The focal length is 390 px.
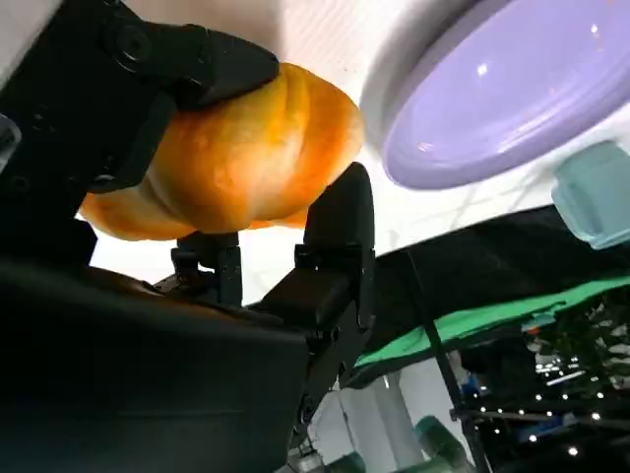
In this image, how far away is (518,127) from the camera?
0.29 metres

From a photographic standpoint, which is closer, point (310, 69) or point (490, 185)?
point (310, 69)

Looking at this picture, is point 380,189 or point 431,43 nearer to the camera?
point 431,43

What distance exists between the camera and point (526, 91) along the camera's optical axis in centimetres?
25.9

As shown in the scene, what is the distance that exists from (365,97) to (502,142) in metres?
0.14

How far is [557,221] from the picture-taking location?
881mm

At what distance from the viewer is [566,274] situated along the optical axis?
2.781 ft

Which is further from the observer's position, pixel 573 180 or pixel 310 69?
pixel 573 180

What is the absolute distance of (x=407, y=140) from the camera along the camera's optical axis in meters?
0.26

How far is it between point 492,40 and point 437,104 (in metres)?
0.05

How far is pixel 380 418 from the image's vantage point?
1.48 metres

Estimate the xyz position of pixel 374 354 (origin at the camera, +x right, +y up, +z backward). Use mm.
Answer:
(127, -245, -829)

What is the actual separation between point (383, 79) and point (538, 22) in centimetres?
8.5

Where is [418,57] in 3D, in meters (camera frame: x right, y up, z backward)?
(0.055, 0.098, -0.205)

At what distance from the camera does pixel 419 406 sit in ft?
4.95

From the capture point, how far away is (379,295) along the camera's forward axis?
832 millimetres

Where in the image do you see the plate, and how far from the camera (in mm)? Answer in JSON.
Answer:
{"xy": [502, 94], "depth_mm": 255}

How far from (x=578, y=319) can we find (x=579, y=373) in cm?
58.9
